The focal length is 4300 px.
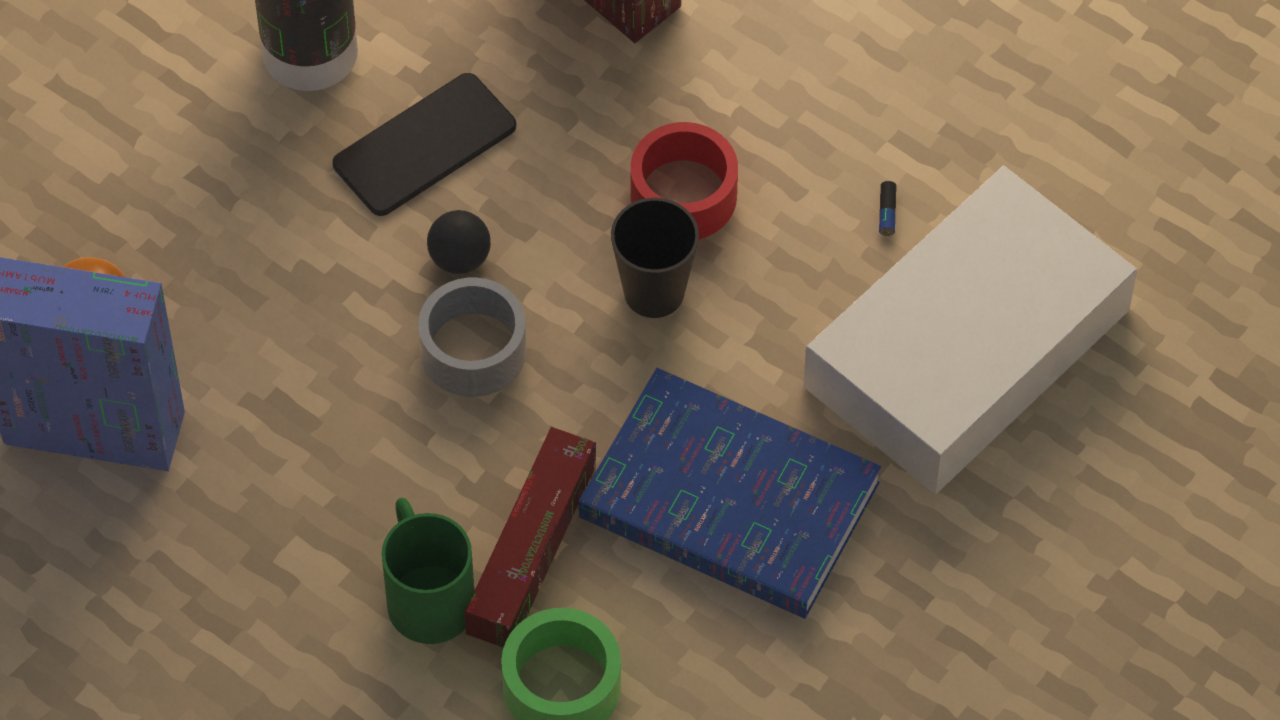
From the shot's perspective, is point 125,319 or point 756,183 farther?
point 756,183

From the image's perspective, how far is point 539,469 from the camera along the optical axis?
12.067ft

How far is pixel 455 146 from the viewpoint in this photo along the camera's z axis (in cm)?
388.5

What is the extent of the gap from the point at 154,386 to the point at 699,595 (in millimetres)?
496

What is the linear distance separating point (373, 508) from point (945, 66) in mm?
687

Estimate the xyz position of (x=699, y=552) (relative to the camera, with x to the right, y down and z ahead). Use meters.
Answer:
(0.051, 0.164, 3.653)

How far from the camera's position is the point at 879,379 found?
3690mm

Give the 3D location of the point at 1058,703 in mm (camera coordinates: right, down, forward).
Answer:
(352, 289, 3615)

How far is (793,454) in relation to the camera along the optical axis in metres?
3.701

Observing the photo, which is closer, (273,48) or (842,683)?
(842,683)

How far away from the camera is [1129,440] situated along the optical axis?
12.279 feet

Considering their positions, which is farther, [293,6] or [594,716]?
[293,6]

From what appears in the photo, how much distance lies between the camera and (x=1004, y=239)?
3762 millimetres

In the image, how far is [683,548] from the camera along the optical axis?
365.6 cm

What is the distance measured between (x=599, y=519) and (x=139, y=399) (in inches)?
16.00

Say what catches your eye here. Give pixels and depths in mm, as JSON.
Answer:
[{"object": "battery", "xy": [887, 208], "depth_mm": 3845}, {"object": "phone", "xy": [424, 144], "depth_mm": 3886}]

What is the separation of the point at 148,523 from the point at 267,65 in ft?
1.559

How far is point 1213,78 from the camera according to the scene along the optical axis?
393.3 cm
